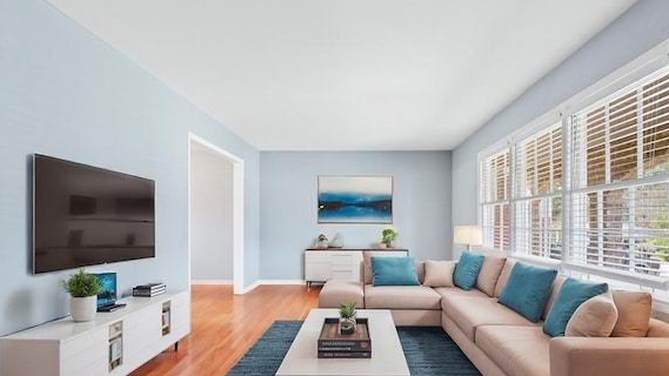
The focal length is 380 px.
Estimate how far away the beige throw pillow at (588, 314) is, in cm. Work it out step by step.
Endpoints: (569, 320), (617, 320)
True size ≈ 26.4 cm
Size in the image = 617 - 569 = 48 px
Depth = focal length × true size / size in the image = 380 × 26.4 / 48 = 209.0 cm
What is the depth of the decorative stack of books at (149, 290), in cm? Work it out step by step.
Endpoints: (132, 289), (166, 289)
True size ≈ 29.1 cm
Size in the image = 166 - 132 = 34 px
Depth = focal length × true size / size in the image = 380 × 29.1 / 34 = 325.2 cm
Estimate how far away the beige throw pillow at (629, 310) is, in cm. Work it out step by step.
Endpoints: (631, 291), (631, 337)
True size ≈ 25.5 cm
Size in the image = 337 - 291 = 46 px
Depth = focal length × true size / size in the image = 380 × 25.5 / 46 = 210.7 cm
